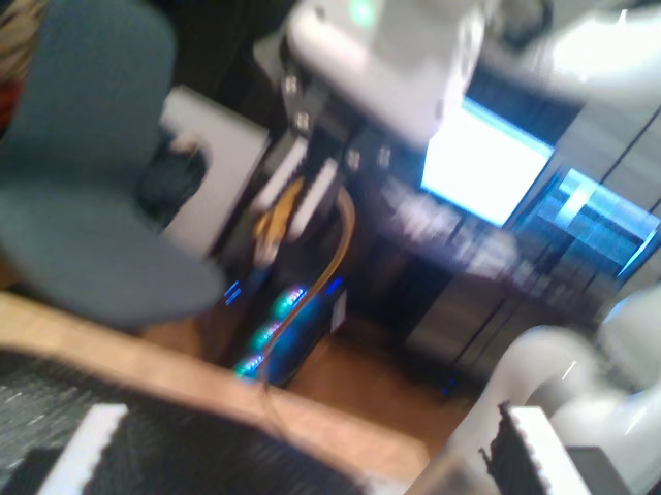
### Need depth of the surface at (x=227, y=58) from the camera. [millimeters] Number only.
2558

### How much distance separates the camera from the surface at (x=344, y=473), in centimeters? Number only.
66.2

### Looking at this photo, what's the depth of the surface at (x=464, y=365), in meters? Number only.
2.882

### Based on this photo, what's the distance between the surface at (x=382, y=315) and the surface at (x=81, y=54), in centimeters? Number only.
185.3

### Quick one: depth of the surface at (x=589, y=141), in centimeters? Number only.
259.2

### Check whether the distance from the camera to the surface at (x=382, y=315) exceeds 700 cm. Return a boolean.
False

